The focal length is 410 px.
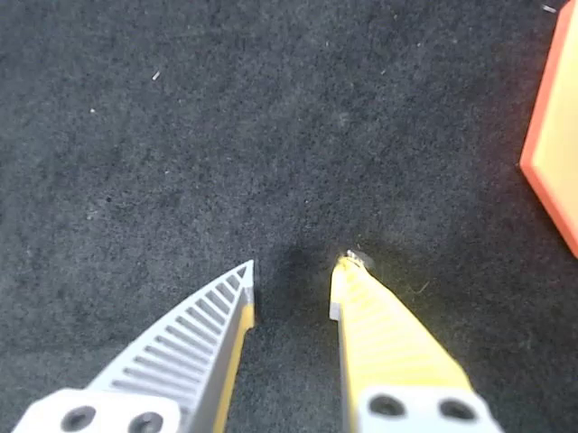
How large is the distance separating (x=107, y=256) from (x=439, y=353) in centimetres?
10.6

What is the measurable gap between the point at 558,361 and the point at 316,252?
0.272ft

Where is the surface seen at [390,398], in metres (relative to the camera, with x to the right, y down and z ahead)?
(0.020, 0.034, 0.075)

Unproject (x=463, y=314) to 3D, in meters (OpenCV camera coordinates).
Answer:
(0.058, 0.032, 0.130)

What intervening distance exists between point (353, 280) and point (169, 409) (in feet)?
0.201

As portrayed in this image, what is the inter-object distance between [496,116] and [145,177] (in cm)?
11.1

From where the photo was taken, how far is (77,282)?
14.0 centimetres

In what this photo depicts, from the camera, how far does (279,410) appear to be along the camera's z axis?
0.138 meters

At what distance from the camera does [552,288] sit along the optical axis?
0.127 metres

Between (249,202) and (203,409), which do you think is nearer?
(203,409)

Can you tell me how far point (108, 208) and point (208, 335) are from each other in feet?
0.212

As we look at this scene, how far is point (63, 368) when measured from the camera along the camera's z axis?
0.470 ft

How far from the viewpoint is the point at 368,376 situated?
0.276 feet

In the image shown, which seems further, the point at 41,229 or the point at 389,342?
the point at 41,229

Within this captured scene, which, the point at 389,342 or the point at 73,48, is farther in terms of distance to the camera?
the point at 73,48

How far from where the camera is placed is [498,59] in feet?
0.403

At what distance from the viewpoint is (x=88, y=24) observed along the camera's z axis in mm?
132

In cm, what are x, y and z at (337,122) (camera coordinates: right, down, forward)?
(1.8, -2.8, 12.8)

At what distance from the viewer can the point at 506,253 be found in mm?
127

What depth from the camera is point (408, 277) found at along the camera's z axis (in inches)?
5.13

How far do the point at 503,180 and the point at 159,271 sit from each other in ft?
0.370
